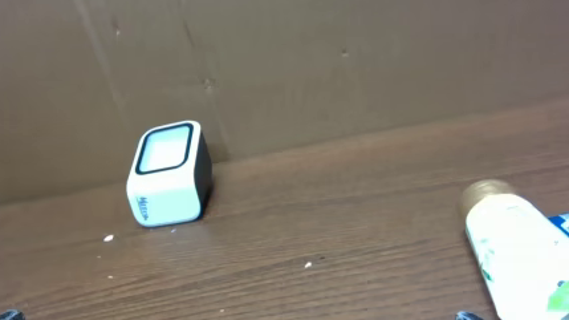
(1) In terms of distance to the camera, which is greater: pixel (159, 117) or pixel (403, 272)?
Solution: pixel (159, 117)
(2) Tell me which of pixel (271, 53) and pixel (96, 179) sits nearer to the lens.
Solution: pixel (271, 53)
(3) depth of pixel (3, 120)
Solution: 663 millimetres
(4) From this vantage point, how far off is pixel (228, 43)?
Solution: 584 millimetres
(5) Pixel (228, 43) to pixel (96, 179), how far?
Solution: 330 millimetres
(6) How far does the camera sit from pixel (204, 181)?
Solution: 543 millimetres
